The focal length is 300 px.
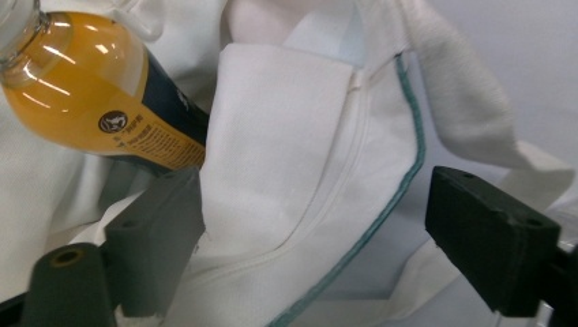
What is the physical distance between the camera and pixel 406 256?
0.578 ft

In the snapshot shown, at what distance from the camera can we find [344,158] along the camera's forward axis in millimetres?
135

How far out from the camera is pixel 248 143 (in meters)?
0.14

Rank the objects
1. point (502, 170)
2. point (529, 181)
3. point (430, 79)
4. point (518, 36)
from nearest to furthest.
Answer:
point (430, 79)
point (529, 181)
point (502, 170)
point (518, 36)

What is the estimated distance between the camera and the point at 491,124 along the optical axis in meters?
0.10

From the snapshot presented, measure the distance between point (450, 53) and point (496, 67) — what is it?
146mm

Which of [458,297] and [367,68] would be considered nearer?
[367,68]

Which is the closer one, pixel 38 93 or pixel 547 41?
pixel 38 93

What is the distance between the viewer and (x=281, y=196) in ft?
0.45

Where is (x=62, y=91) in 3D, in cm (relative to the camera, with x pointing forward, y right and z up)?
(11.0, -8.5, 2.7)

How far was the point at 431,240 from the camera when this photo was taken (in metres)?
0.17

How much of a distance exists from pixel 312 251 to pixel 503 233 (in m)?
0.07

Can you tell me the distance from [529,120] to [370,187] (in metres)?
0.13

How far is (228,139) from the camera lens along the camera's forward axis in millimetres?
142

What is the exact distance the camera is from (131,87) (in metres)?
0.12

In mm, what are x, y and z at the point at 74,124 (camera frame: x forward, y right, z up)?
(116, -85, 15)

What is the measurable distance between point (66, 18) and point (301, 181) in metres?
0.11

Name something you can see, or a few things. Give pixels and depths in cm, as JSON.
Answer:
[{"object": "bottle", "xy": [89, 102], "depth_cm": 11.4}]
